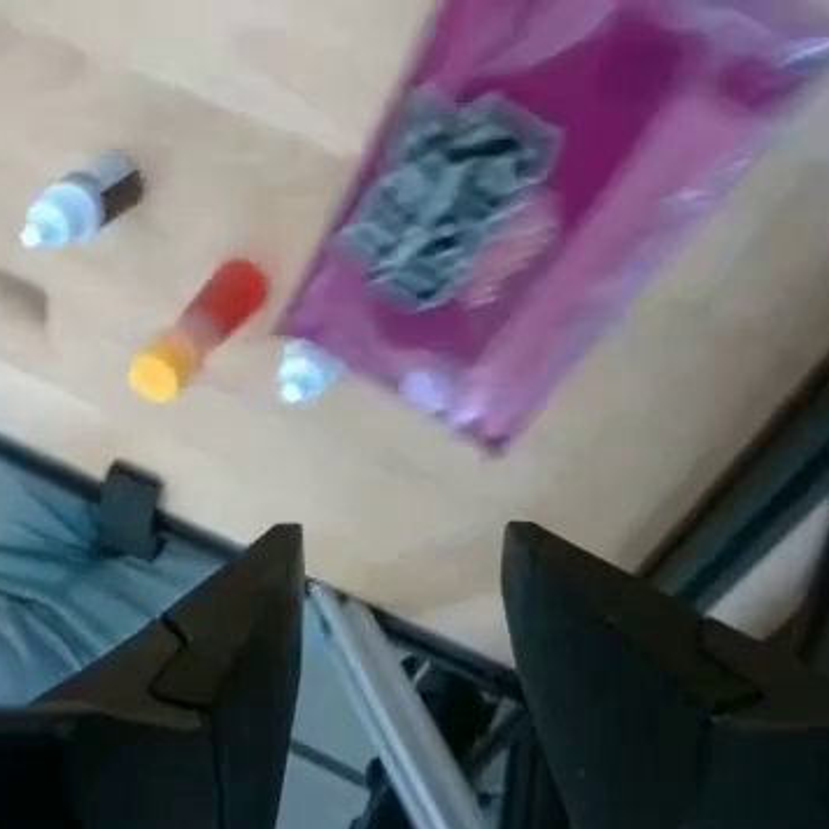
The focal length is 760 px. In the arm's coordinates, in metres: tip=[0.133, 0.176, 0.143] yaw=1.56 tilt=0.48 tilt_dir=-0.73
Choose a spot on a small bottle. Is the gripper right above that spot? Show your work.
Small bottle: pixel (234, 294)
Going straight down, the gripper lands at: (532, 174)
Error right in the picture ≈ -0.087 m
Error up in the picture ≈ -0.045 m
Picture right, in the arm's axes = (cos(yaw), sin(yaw)) = (cos(1.56), sin(1.56)) = (0.011, 1.000)
Picture up, in the arm's axes = (-sin(yaw), cos(yaw)) = (-1.000, 0.011)
Move = error right × picture right + error up × picture up = -0.087 × (0.011, 1.000) + (-0.045) × (-1.000, 0.011) = (0.044, -0.087) m
Target = tip + move = (0.133, 0.176) + (0.044, -0.087) = (0.177, 0.089) m
Distance to move = √(0.044² + (-0.087)²) = 0.097 m
Lined up (within 0.02 m)? 0.097 ≥ 0.02, so no
